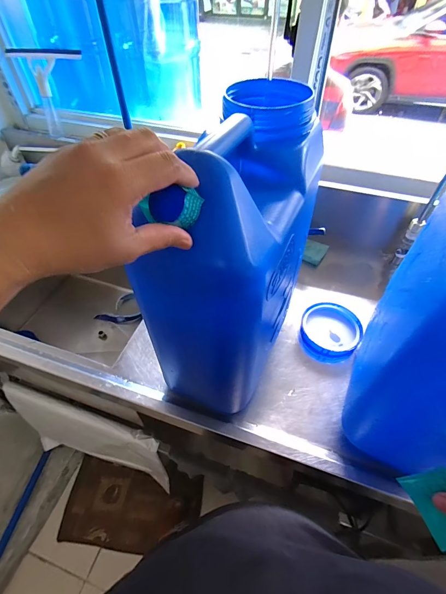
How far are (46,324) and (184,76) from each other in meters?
1.01

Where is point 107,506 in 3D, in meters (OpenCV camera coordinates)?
(-0.447, 0.816, 1.192)

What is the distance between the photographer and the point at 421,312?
0.32 m

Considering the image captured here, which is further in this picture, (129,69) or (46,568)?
(46,568)

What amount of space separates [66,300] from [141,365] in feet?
2.83

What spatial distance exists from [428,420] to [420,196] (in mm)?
534

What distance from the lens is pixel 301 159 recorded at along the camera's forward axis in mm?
369

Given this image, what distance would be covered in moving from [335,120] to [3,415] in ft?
6.07

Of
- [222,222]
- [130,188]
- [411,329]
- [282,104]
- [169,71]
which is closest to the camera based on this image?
[130,188]

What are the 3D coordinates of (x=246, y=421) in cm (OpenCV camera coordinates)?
(4.2, 22.1, 54.3)

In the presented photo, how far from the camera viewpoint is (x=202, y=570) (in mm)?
206

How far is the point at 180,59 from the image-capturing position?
92.3 cm

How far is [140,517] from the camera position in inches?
45.99

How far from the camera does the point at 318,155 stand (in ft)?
1.37

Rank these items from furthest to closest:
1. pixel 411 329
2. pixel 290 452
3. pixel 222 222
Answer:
pixel 290 452
pixel 411 329
pixel 222 222

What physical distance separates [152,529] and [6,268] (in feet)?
4.32

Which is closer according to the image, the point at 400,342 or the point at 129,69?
the point at 400,342

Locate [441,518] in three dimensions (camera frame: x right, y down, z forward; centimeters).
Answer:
(22.3, 22.7, 31.3)

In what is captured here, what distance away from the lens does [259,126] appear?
0.36 m

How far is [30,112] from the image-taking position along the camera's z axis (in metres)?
1.01

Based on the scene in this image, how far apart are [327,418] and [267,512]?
230 millimetres

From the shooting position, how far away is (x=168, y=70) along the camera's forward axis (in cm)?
94.2

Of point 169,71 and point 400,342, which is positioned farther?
point 169,71
